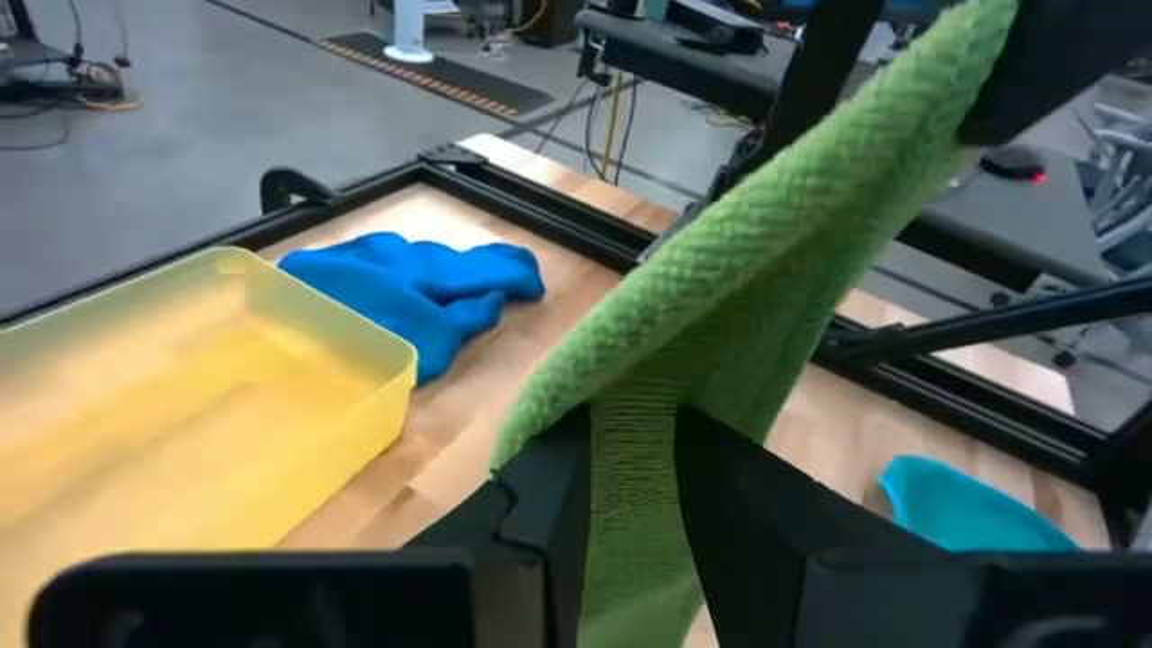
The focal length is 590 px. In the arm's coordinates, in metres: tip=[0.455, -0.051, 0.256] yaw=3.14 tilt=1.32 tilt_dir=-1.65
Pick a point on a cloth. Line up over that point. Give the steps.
Cloth: at (702, 333)
Spot straight below the gripper: (634, 431)
Offset right in the picture ≈ 0.004 m
Offset up in the picture ≈ 0.001 m
Picture right, in the arm's axes = (cos(yaw), sin(yaw)) = (cos(3.14), sin(3.14)) = (-1.000, 0.002)
Picture up, in the arm's axes = (-sin(yaw), cos(yaw)) = (-0.002, -1.000)
Move = offset right × picture right + offset up × picture up = 0.004 × (-1.000, 0.002) + 0.001 × (-0.002, -1.000) = (-0.004, -0.001) m
Target = tip + move = (0.455, -0.051) + (-0.004, -0.001) = (0.451, -0.052) m
Distance to move = √((-0.004)² + (-0.001)²) = 0.004 m
Lined up to begin with (within 0.02 m)? 0.004 < 0.02, so yes
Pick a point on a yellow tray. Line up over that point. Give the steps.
Yellow tray: at (206, 389)
Spot straight below the gripper: (634, 431)
Offset right in the picture ≈ -0.209 m
Offset up in the picture ≈ 0.222 m
Picture right, in the arm's axes = (cos(yaw), sin(yaw)) = (cos(3.14), sin(3.14)) = (-1.000, 0.002)
Picture up, in the arm's axes = (-sin(yaw), cos(yaw)) = (-0.002, -1.000)
Move = offset right × picture right + offset up × picture up = -0.209 × (-1.000, 0.002) + 0.222 × (-0.002, -1.000) = (0.209, -0.222) m
Target = tip + move = (0.455, -0.051) + (0.209, -0.222) = (0.664, -0.273) m
Distance to move = √(0.209² + (-0.222)²) = 0.305 m
Lined up to begin with (within 0.02 m)? 0.305 ≥ 0.02, so no
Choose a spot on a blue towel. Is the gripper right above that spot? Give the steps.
Blue towel: at (425, 288)
Spot straight below the gripper: (634, 431)
Offset right in the picture ≈ -0.090 m
Offset up in the picture ≈ 0.342 m
Picture right, in the arm's axes = (cos(yaw), sin(yaw)) = (cos(3.14), sin(3.14)) = (-1.000, 0.002)
Picture up, in the arm's axes = (-sin(yaw), cos(yaw)) = (-0.002, -1.000)
Move = offset right × picture right + offset up × picture up = -0.090 × (-1.000, 0.002) + 0.342 × (-0.002, -1.000) = (0.089, -0.342) m
Target = tip + move = (0.455, -0.051) + (0.089, -0.342) = (0.544, -0.393) m
Distance to move = √(0.089² + (-0.342)²) = 0.353 m
Lined up (within 0.02 m)? 0.353 ≥ 0.02, so no
